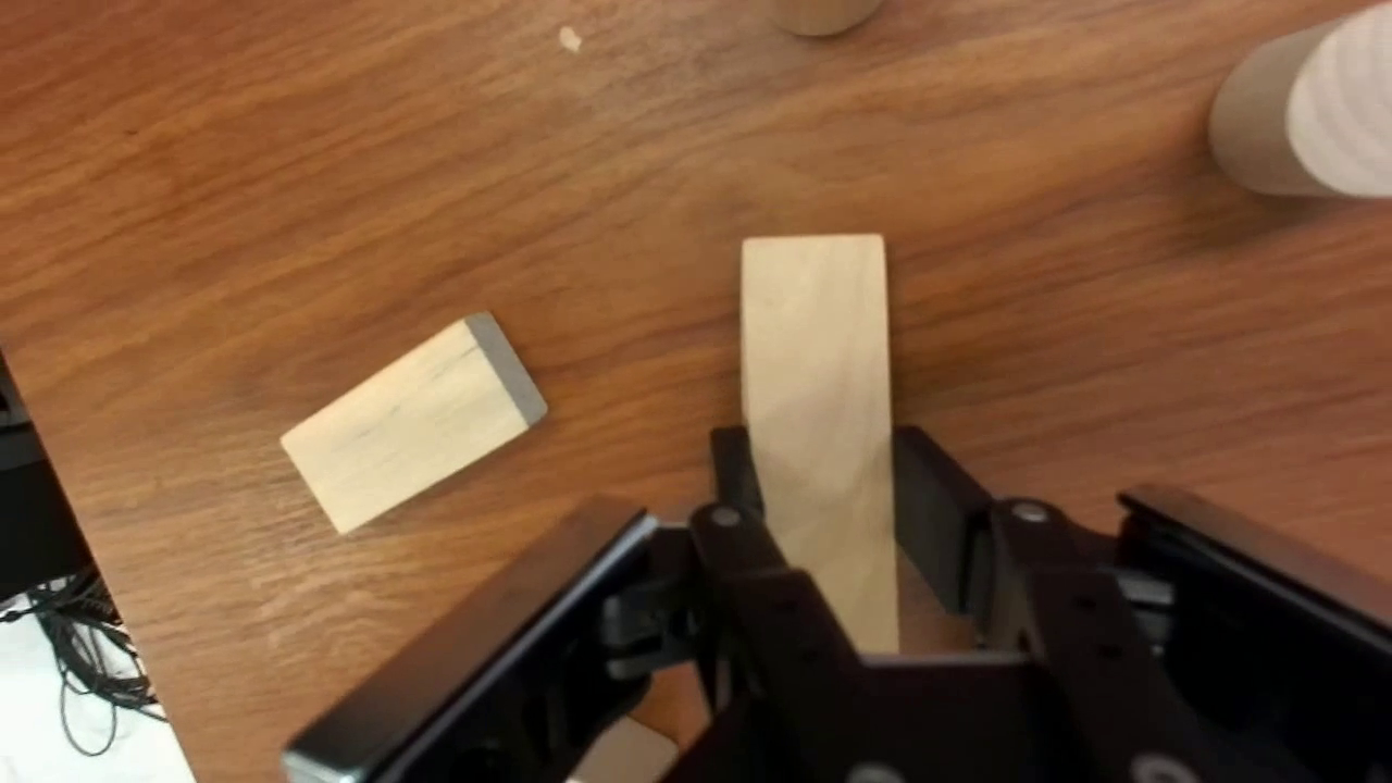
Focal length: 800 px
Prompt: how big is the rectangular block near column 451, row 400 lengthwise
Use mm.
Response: It measures roughly 63 millimetres.

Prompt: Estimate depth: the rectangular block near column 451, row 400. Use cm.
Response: Depth: 18.7 centimetres.

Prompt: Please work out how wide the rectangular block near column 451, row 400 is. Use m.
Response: Close to 0.030 metres.

